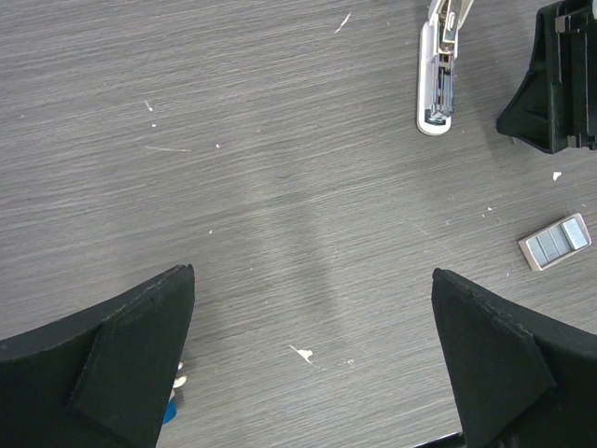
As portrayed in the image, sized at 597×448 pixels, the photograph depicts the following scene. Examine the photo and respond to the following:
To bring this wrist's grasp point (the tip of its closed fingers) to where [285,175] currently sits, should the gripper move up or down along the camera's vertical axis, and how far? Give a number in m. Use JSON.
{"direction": "up", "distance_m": 0.060}

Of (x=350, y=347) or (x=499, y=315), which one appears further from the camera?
(x=350, y=347)

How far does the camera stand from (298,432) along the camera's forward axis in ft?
1.067

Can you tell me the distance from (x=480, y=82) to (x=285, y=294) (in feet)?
0.860

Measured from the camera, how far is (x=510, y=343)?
87 millimetres

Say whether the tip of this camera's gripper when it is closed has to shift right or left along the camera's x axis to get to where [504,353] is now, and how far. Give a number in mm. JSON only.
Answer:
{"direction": "right", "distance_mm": 42}

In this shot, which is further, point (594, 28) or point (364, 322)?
point (364, 322)

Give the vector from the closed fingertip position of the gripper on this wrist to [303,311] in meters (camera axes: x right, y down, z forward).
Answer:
(-0.001, 0.054, 0.186)

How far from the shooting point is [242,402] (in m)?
0.325

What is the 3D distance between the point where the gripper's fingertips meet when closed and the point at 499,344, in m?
0.072

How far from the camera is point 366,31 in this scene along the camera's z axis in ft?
1.189

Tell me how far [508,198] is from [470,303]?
0.939ft

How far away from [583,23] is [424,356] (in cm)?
26.3

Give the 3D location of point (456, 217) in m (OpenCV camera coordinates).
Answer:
(0.140, -0.005, 0.350)

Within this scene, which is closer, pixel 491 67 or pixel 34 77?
pixel 34 77

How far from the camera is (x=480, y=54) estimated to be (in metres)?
0.366

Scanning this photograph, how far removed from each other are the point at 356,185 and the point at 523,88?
15.0 centimetres

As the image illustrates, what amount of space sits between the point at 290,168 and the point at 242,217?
58 mm

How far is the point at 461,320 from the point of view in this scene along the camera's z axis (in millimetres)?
116

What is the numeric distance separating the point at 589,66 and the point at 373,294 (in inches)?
8.67

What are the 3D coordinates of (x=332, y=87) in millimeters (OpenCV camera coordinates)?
(31, -121, 356)

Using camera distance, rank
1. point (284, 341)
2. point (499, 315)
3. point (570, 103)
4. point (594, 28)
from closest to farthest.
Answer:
1. point (499, 315)
2. point (594, 28)
3. point (570, 103)
4. point (284, 341)

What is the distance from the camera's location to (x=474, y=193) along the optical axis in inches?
13.89

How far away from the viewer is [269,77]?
0.354 metres

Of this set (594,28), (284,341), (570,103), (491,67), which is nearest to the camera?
(594,28)

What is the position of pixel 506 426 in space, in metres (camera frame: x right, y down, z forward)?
(0.048, 0.046, 0.088)

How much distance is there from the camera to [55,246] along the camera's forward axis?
1.082ft
